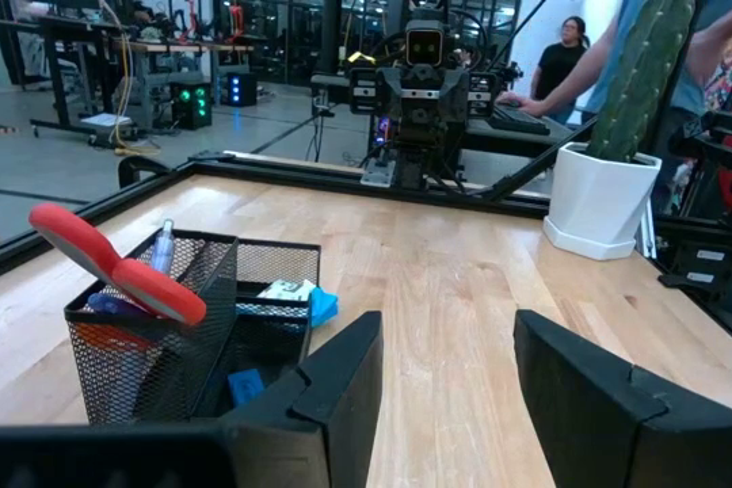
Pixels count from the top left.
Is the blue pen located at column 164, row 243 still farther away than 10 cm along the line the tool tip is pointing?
yes
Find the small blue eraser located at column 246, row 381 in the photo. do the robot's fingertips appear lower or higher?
higher
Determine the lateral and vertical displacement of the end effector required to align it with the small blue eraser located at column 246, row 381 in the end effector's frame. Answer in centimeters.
left by 11.9 cm / down by 13.2 cm
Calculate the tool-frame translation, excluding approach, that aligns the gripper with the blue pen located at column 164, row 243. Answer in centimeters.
left by 15.2 cm / down by 2.9 cm
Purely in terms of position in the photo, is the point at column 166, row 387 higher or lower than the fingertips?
lower
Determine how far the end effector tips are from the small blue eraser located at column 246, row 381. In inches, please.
9.2 in
